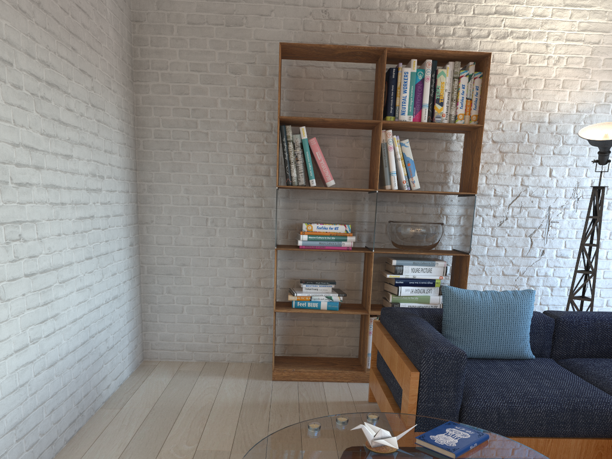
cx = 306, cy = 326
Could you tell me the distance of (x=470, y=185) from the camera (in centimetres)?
353

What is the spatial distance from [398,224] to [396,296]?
496mm

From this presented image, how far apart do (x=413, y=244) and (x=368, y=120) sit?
0.86 m

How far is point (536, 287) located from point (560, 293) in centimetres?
20

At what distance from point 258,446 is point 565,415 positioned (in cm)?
141

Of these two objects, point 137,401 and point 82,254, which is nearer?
point 82,254

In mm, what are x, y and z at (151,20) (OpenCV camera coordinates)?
(-1039, -2058, 3505)

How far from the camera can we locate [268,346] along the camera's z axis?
4049 mm

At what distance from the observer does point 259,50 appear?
140 inches

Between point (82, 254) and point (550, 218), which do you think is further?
point (550, 218)

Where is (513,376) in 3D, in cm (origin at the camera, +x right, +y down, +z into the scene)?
(104, 25, 261)

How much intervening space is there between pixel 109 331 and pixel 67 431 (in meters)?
0.77

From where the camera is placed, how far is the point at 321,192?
12.5ft

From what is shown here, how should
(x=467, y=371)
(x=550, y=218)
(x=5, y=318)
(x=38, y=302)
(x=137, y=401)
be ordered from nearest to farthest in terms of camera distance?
(x=5, y=318)
(x=38, y=302)
(x=467, y=371)
(x=137, y=401)
(x=550, y=218)

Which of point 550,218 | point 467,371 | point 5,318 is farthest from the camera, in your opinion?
point 550,218

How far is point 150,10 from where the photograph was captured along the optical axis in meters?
3.49

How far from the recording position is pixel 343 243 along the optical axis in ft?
11.7

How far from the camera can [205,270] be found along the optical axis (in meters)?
3.90

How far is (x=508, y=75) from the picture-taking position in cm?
366

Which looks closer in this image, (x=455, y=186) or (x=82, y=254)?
(x=82, y=254)

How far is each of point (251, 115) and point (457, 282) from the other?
188 cm

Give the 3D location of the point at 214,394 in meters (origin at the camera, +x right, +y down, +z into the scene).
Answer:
(-0.59, 0.44, 3.37)

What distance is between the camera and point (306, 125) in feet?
11.7
